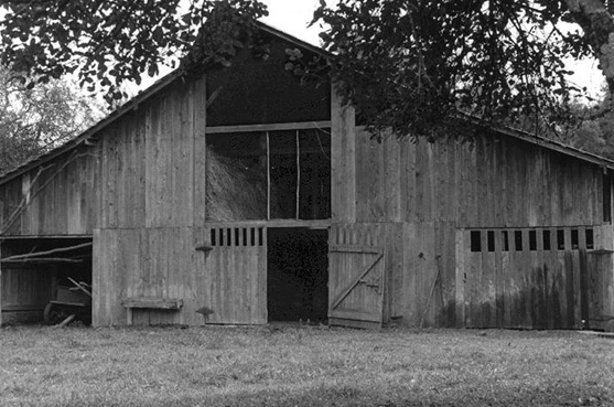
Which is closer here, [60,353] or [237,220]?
[60,353]

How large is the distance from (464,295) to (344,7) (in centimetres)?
1072

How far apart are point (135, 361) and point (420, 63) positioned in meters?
7.64

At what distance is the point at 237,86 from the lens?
2126 centimetres

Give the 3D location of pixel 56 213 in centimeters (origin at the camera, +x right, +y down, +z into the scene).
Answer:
(-665, 26, 2242)

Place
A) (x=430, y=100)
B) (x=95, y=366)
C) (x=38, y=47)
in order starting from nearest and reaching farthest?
1. (x=38, y=47)
2. (x=430, y=100)
3. (x=95, y=366)

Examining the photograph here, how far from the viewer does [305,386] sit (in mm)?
10282

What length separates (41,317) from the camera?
25201 millimetres

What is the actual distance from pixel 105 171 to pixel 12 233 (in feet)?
10.0

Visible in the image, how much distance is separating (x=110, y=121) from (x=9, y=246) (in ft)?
18.4

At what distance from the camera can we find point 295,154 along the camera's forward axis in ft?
75.6

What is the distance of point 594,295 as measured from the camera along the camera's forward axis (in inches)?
715

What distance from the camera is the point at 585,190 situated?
18314 millimetres

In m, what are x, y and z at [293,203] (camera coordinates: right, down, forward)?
(-0.38, 0.00, 24.25)

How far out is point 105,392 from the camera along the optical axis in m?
10.4

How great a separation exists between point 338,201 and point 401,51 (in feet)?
32.6

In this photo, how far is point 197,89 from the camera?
21258 mm

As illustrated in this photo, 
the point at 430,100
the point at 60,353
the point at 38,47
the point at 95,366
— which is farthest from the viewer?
the point at 60,353

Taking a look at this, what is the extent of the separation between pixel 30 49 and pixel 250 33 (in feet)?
9.43

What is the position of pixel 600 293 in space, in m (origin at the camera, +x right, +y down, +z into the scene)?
(6.34, 1.95, 18.07)

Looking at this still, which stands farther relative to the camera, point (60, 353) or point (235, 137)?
point (235, 137)

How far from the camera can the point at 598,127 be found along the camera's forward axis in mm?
37390

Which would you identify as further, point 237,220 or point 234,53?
point 237,220
